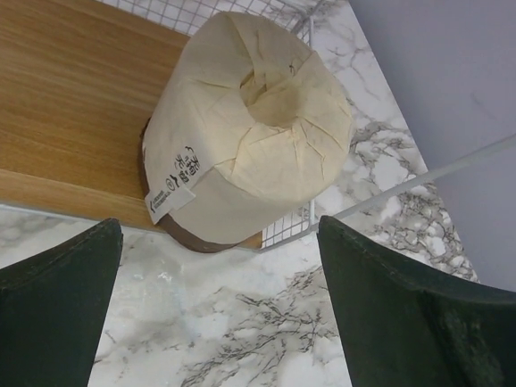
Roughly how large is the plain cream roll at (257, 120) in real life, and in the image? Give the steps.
Physical span ≈ 13.8 cm
Edge pixels: (202, 238), (296, 37)
Apparent span = √((296 - 202)² + (238 - 37)²) = 222 px
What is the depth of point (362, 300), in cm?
9.9
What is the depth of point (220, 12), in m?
0.194
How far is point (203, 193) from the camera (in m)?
0.181
